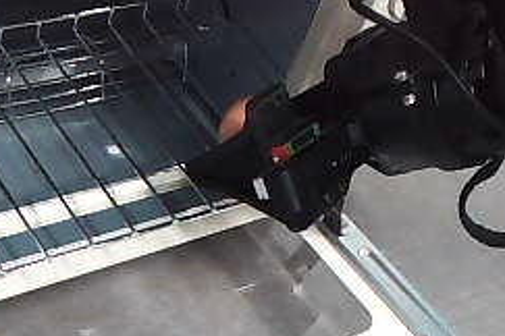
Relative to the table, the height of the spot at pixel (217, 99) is 3.4 cm.
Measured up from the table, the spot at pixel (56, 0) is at 4.6 cm.
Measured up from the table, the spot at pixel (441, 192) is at 0.0 cm.
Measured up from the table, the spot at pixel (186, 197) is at 3.7 cm.
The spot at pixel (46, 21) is 4.5 cm above the table.
